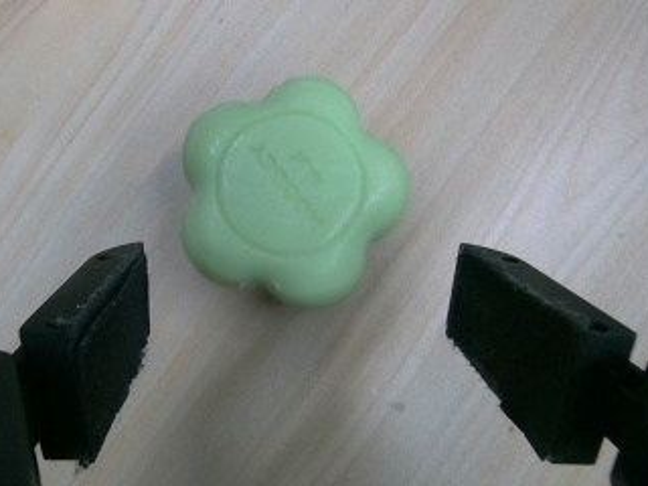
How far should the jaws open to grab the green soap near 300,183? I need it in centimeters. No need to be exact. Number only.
6
